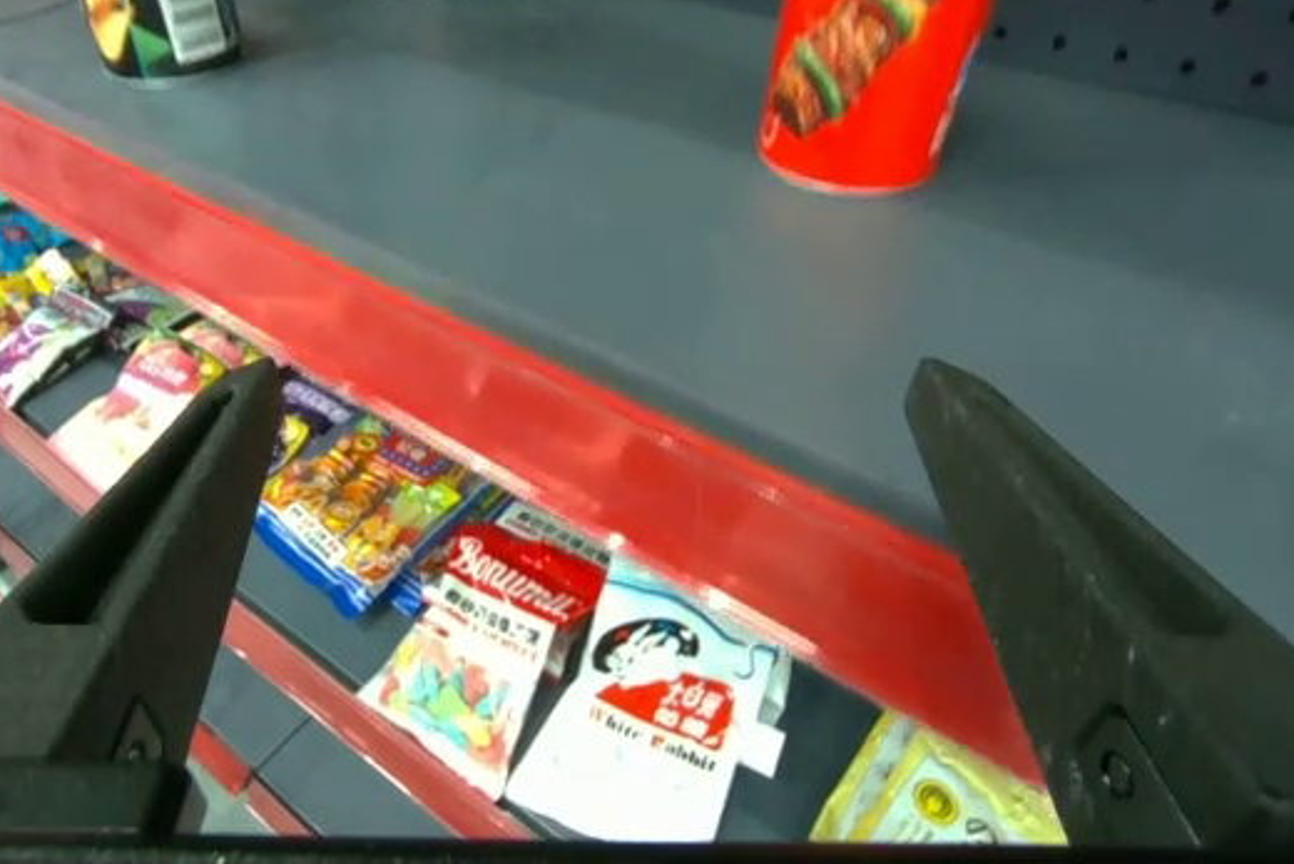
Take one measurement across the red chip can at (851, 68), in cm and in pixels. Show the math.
Actual size ~ 6.1 cm
Endpoints: (773, 55), (960, 88)
Apparent size = sqrt((960 - 773)**2 + (88 - 55)**2) = 190 px
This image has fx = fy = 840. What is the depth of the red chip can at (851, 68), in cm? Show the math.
Depth = focal length * actual size / apparent size = 840 * 6.1 / 190 = 27.0 cm
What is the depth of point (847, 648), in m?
0.199
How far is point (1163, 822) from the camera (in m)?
0.077
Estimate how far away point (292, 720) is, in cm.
100.8
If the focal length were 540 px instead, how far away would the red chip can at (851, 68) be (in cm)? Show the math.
Depth = focal length * actual size / apparent size = 540 * 6.1 / 190 = 17.3 cm
